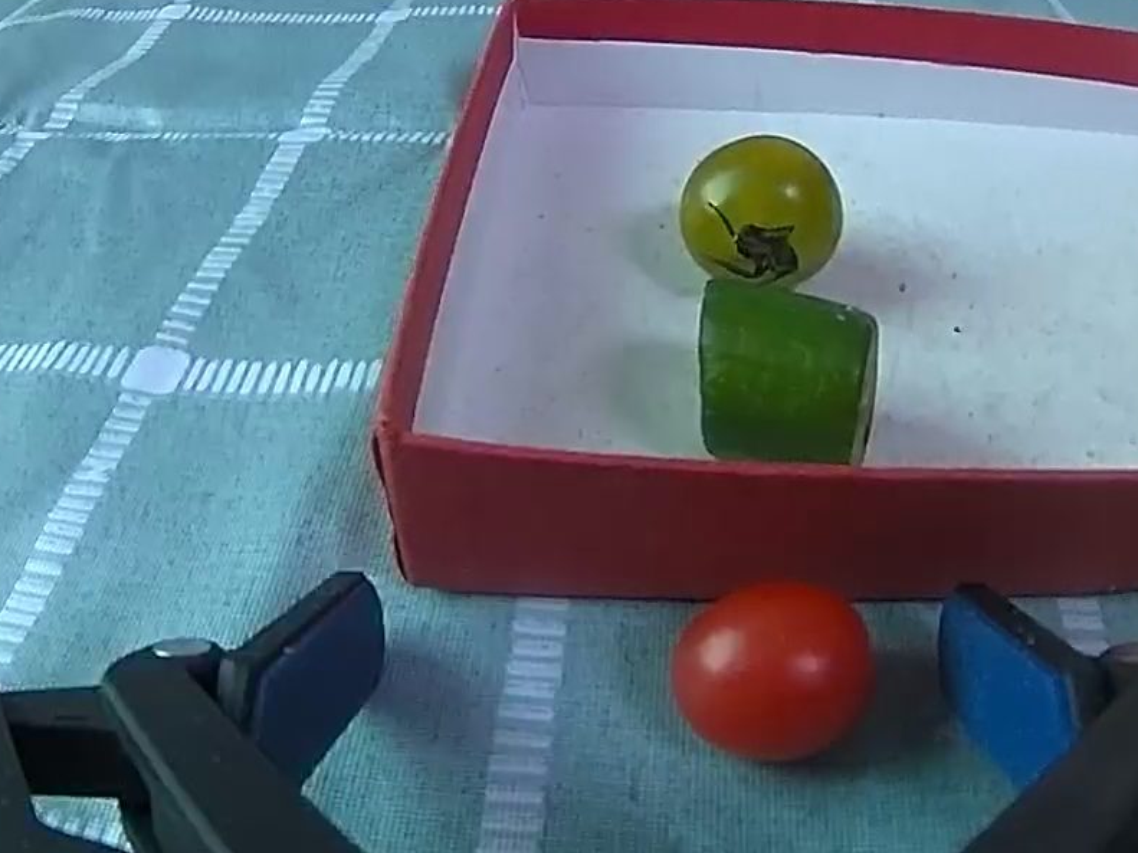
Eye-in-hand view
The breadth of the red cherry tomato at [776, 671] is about 0.028 metres.
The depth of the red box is 0.229 metres.
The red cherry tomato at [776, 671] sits 0.137 metres from the camera.
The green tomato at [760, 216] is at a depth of 0.220 metres.
